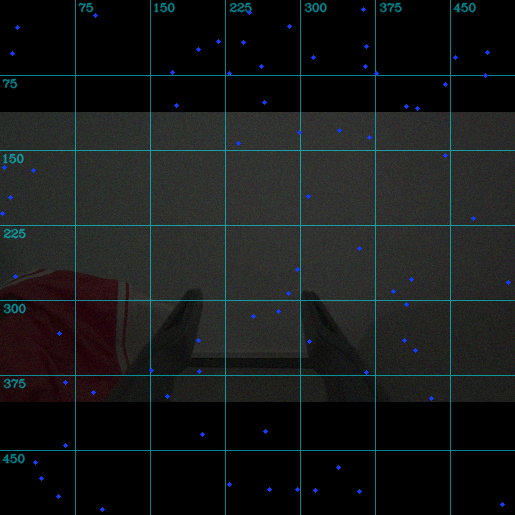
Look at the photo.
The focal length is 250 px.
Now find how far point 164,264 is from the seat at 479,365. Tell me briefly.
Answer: It's about 702mm.
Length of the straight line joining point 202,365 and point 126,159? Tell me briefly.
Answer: Roughly 649mm.
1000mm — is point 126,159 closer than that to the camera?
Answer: yes
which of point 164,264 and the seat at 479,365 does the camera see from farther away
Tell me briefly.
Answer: I think point 164,264.
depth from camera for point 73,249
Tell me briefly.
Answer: That's 744mm.
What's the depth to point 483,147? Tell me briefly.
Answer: It's about 525mm away.
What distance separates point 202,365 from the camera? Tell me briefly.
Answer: It's roughly 811mm from the lens.
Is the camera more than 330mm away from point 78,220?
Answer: yes
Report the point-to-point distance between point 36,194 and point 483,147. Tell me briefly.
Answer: roughly 1126mm
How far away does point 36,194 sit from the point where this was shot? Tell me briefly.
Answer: I'd estimate 704mm.
